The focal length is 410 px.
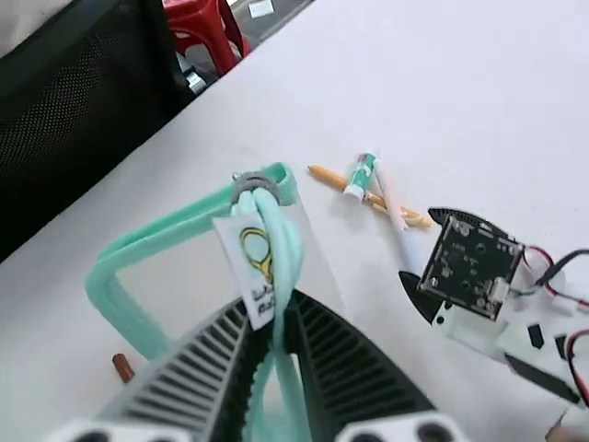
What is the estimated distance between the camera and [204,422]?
83 mm

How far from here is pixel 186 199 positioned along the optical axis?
1.621 ft

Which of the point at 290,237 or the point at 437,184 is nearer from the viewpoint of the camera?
the point at 290,237

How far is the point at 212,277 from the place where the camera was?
17.30 inches

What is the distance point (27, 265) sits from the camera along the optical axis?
0.501 metres

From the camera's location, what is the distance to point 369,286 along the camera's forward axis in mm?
397

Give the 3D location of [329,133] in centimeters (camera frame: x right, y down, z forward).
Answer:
(4.0, -10.7, 49.1)

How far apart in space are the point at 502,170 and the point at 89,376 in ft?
1.521

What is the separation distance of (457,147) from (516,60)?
0.463 feet

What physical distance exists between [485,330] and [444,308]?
0.101ft

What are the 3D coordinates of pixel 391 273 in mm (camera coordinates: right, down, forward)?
(92, 48, 399)

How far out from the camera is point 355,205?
0.439 m

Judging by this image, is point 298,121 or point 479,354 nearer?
point 479,354

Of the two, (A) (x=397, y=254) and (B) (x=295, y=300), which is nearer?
(B) (x=295, y=300)

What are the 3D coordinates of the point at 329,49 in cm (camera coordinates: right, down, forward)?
(4.6, -23.2, 55.8)

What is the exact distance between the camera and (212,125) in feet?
1.770

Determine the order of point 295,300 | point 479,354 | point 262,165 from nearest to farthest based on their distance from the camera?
1. point 295,300
2. point 479,354
3. point 262,165

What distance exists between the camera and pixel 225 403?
89 mm

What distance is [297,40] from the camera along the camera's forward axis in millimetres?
577

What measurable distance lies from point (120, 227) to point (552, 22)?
57.6 cm

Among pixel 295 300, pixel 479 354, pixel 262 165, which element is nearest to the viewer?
pixel 295 300

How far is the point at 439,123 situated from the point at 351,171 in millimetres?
113

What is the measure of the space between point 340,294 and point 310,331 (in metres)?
0.294
